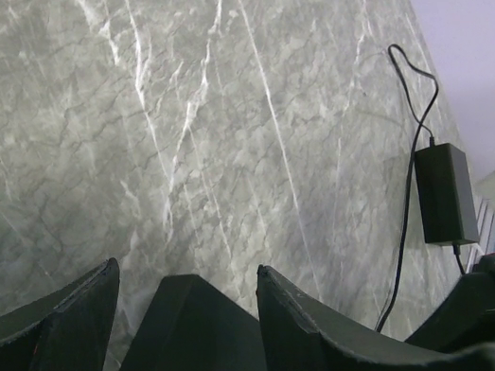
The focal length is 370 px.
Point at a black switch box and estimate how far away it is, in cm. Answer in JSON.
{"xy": [441, 164], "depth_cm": 39.1}
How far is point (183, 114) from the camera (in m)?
0.203
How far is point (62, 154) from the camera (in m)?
0.156
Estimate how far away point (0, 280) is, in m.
0.134
